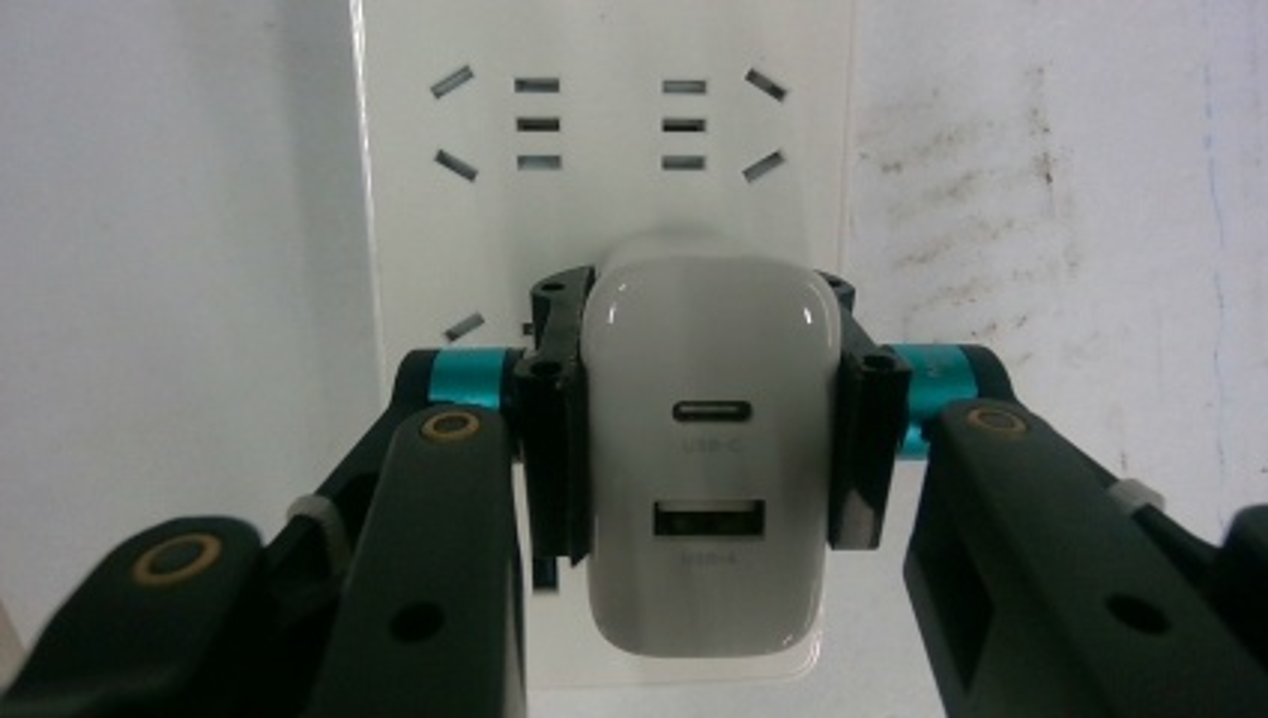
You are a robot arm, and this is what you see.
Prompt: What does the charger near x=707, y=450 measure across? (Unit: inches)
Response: About 1.2 in

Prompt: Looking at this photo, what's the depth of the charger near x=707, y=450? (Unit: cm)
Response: About 8.6 cm

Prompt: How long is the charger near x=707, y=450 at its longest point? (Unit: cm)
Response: About 5.7 cm

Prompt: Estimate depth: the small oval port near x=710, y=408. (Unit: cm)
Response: About 8.4 cm

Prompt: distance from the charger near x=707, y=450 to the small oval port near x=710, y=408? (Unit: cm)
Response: About 0.6 cm

